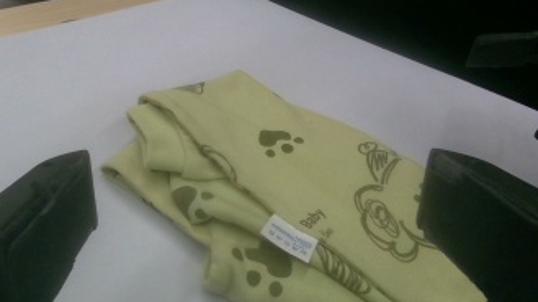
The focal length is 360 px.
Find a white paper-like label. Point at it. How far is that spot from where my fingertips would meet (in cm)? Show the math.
Where the fingertips would meet: pixel (249, 165), depth ≈ 11.4 cm
White paper-like label: pixel (285, 235), depth ≈ 17.1 cm
Forward = object depth - fingertip depth = 17.1 - 11.4 = 5.7 cm
Right of the fingertips ≈ 2.2 cm
Down from the fingertips ≈ 3.8 cm
Straight-line distance = √(forward² + right² + down²) = √(5.7² + 2.2² + 3.8²) = 7.2 cm
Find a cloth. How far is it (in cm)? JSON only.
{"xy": [237, 162], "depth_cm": 20.8}
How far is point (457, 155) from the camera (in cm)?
7.6
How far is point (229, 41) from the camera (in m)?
0.385
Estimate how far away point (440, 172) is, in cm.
7.5
